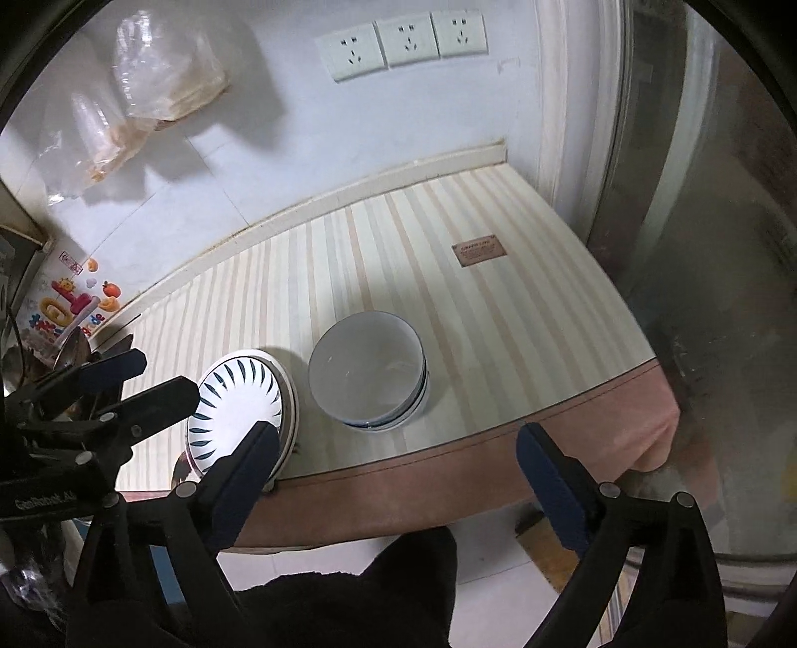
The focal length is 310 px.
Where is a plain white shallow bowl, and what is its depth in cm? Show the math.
Position in the image: (366, 372)
Edges: (327, 414), (411, 327)
Span in pixels = √((411 − 327)² + (414 − 327)²) = 121 px
Real span ≈ 11.6 cm
Depth = focal length × real span ÷ span in pixels = 310 × 11.6 ÷ 121 = 29.7 cm
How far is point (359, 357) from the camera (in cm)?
30.0
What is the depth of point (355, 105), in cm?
40.0
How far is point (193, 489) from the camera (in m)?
0.066
